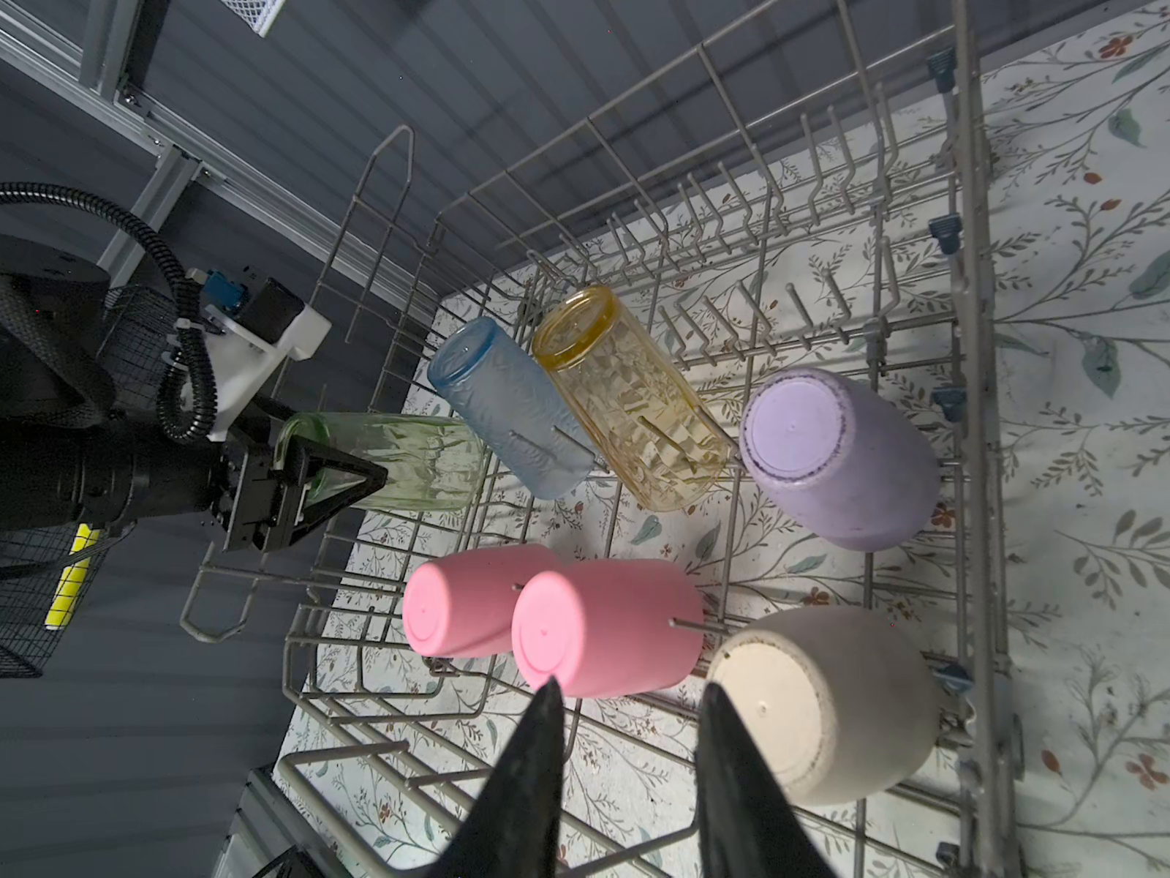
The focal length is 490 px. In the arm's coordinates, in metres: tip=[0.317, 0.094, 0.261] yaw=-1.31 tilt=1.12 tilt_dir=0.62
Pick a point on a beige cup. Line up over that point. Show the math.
Beige cup: pixel (823, 674)
Spot straight below the gripper: (816, 726)
Offset right in the image ≈ 0.005 m
Offset up in the image ≈ 0.014 m
Image right, in the arm's axes = (cos(yaw), sin(yaw)) = (cos(-1.31), sin(-1.31)) = (0.258, -0.966)
Image up, in the arm's axes = (-sin(yaw), cos(yaw)) = (0.966, 0.258)
Move = offset right · image right + offset up · image up = 0.005 · (0.258, -0.966) + 0.014 · (0.966, 0.258) = (0.015, -0.001) m
Target = tip + move = (0.317, 0.094) + (0.015, -0.001) = (0.332, 0.093) m
Distance to move = √(0.015² + (-0.001)²) = 0.015 m
Lined up already (within 0.02 m)? 0.015 < 0.02, so yes
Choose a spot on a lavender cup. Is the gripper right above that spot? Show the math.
Lavender cup: pixel (838, 455)
Spot straight below the gripper: (816, 726)
Offset right in the image ≈ 0.026 m
Offset up in the image ≈ 0.089 m
Image right, in the arm's axes = (cos(yaw), sin(yaw)) = (cos(-1.31), sin(-1.31)) = (0.258, -0.966)
Image up, in the arm's axes = (-sin(yaw), cos(yaw)) = (0.966, 0.258)
Move = offset right · image right + offset up · image up = 0.026 · (0.258, -0.966) + 0.089 · (0.966, 0.258) = (0.093, -0.002) m
Target = tip + move = (0.317, 0.094) + (0.093, -0.002) = (0.410, 0.092) m
Distance to move = √(0.093² + (-0.002)²) = 0.093 m
Lined up (within 0.02 m)? 0.093 ≥ 0.02, so no
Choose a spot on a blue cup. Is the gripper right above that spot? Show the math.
Blue cup: pixel (491, 382)
Spot straight below the gripper: (816, 726)
Offset right in the image ≈ -0.198 m
Offset up in the image ≈ 0.209 m
Image right, in the arm's axes = (cos(yaw), sin(yaw)) = (cos(-1.31), sin(-1.31)) = (0.258, -0.966)
Image up, in the arm's axes = (-sin(yaw), cos(yaw)) = (0.966, 0.258)
Move = offset right · image right + offset up · image up = -0.198 · (0.258, -0.966) + 0.209 · (0.966, 0.258) = (0.151, 0.245) m
Target = tip + move = (0.317, 0.094) + (0.151, 0.245) = (0.468, 0.339) m
Distance to move = √(0.151² + 0.245²) = 0.288 m
Lined up (within 0.02 m)? 0.288 ≥ 0.02, so no
